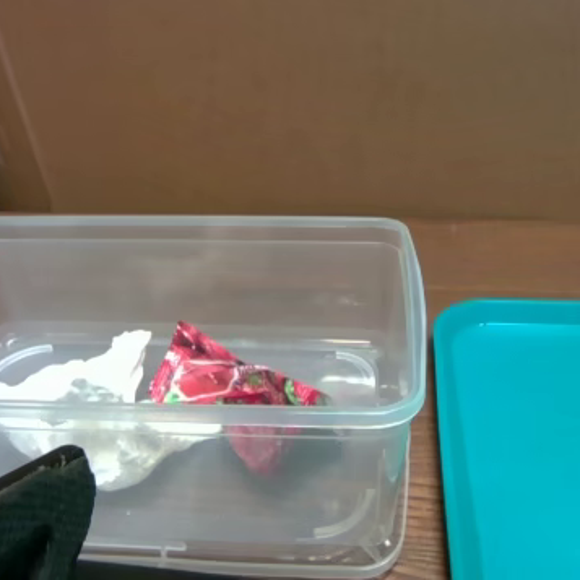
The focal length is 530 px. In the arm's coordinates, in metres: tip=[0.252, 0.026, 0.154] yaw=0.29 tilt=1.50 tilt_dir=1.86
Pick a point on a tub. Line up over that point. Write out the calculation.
Tub: pixel (151, 231)
Where the gripper would land: below the picture
Offset right in the picture ~ -0.132 m
Offset up in the picture ~ 0.265 m
Picture right, in the arm's axes = (cos(yaw), sin(yaw)) = (cos(0.29), sin(0.29)) = (0.958, 0.286)
Picture up, in the arm's axes = (-sin(yaw), cos(yaw)) = (-0.286, 0.958)
Move = offset right * picture right + offset up * picture up = -0.132 * (0.958, 0.286) + 0.265 * (-0.286, 0.958) = (-0.202, 0.216) m
Goal = tip + move = (0.252, 0.026) + (-0.202, 0.216) = (0.050, 0.242) m
Distance to move = sqrt((-0.202)**2 + 0.216**2) = 0.296 m
Lined up to begin with (within 0.02 m)? 0.296 >= 0.02, so no
